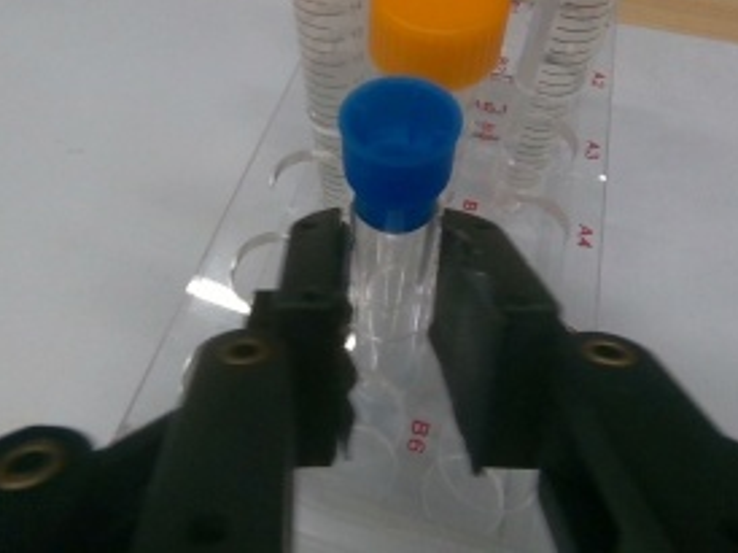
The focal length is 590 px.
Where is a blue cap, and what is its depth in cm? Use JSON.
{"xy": [399, 117], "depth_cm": 6.9}
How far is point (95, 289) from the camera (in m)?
0.202
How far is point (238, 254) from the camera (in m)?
0.206
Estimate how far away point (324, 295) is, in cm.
7.8
